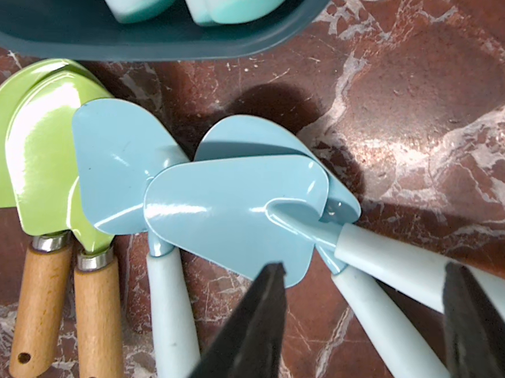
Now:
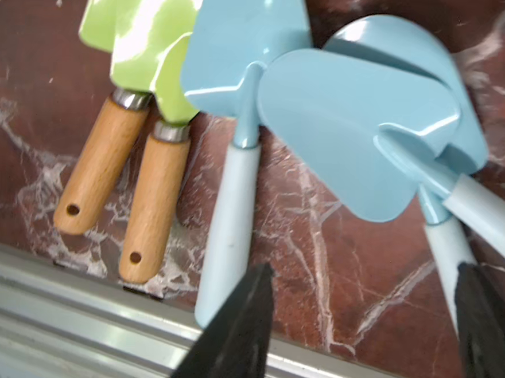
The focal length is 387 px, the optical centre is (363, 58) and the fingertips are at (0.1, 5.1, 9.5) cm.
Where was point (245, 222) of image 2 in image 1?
[182, 319]
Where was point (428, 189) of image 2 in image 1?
[321, 245]
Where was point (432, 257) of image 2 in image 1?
[346, 300]
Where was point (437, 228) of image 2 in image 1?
[341, 276]
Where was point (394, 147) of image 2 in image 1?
[283, 218]
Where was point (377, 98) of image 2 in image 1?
[255, 182]
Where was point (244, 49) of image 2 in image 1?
[130, 174]
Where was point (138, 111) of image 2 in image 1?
[60, 250]
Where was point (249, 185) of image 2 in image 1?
[176, 286]
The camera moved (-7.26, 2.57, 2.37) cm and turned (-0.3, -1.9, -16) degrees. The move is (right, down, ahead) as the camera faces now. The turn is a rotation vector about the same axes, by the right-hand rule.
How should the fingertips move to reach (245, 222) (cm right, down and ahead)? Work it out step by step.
Match in image 1: (182, 319)
Lens distortion: small
Without the rotation = (182, 319) rotated by (0.3, 1.9, 16) degrees = (135, 255)
Disparity in x = 135 - 245 = -110 px
Pixels from centre = 135 - 363 = -228 px
Depth = (focal length * move right - pixels from centre * move ahead) / disparity = (387 * (-7.26) - (-228) * 2.37) / (-110) = (-2809.62 - (-540.36)) / (-110) = -2269.26 / (-110) = 20.6 cm
Right of the camera ≈ -6.3 cm
Down from the camera ≈ 8.2 cm
Offset = (right, down, depth) - fingertips = (-6.3, 8.2, 20.6) - (0.1, 5.1, 9.5) = (-6.4, 3.1, 11.1) cm
If I closed now, would that point be between the fingertips? no
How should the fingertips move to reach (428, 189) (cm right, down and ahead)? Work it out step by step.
Match in image 1: (321, 245)
Lens distortion: small
Without the rotation = (321, 245) rotated by (0.3, 1.9, 16) degrees = (285, 225)
Disparity in x = 285 - 428 = -143 px
Pixels from centre = 285 - 363 = -78 px
Depth = (focal length * move right - pixels from centre * move ahead) / disparity = (387 * (-7.26) - (-78) * 2.37) / (-143) = (-2809.62 - (-184.86)) / (-143) = -2624.76 / (-143) = 18.4 cm
Right of the camera ≈ 3.1 cm
Down from the camera ≈ 5.8 cm
Offset = (right, down, depth) - fingertips = (3.1, 5.8, 18.4) - (0.1, 5.1, 9.5) = (3.0, 0.7, 8.9) cm
If I closed now, would that point be between the fingertips? no
